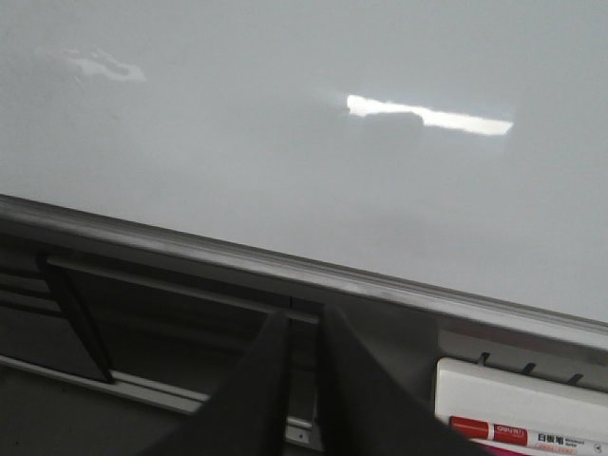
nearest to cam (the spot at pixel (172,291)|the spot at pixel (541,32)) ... spot at pixel (541,32)
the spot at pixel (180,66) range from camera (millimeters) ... 321
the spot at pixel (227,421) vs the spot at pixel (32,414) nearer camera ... spot at pixel (227,421)
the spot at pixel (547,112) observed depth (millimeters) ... 277
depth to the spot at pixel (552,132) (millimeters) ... 280
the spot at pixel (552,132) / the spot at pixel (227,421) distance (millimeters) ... 276
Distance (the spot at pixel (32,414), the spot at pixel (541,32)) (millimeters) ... 1204
